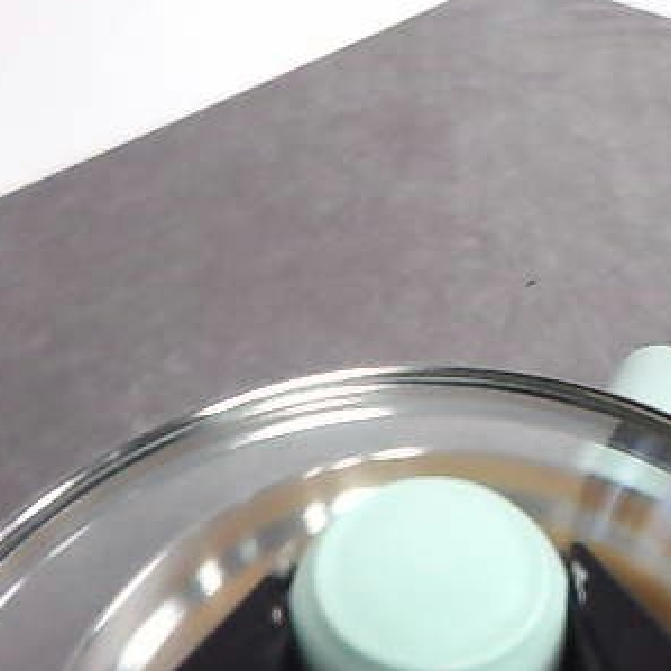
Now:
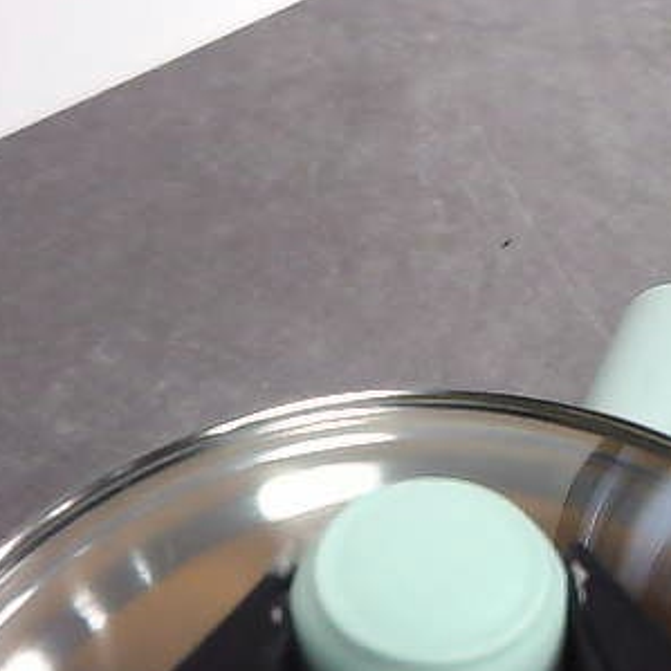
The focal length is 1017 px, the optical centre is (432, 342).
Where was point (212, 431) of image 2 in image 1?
moved
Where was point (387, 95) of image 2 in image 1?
[432, 137]
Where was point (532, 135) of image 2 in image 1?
[561, 183]
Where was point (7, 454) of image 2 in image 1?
[92, 445]
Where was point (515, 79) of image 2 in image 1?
[549, 128]
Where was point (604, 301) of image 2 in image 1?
[615, 341]
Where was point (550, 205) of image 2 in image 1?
[573, 249]
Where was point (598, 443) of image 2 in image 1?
moved
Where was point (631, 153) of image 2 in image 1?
[650, 205]
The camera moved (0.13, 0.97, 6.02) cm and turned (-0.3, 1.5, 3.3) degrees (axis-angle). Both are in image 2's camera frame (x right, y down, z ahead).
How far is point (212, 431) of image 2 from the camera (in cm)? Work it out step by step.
Match in image 1: it moved, so can't triangulate
Estimated depth ≈ 16.7 cm
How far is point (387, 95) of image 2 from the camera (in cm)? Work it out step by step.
Match in image 1: (432, 137)
Lens distortion: small
Corrected for the turn = (432, 137) rotated by (0.3, -1.5, -3.3) degrees = (393, 132)
Shift in y = 132 - 95 = 37 px
Pixels from centre = 132 - 342 = -210 px
Depth = (focal length · move down - pixels from centre · move ahead) / shift = (1017 · 0.97 - (-210) · 6.02) / 37 = (986.49 - (-1264.2)) / 37 = 2250.69 / 37 = 60.8 cm
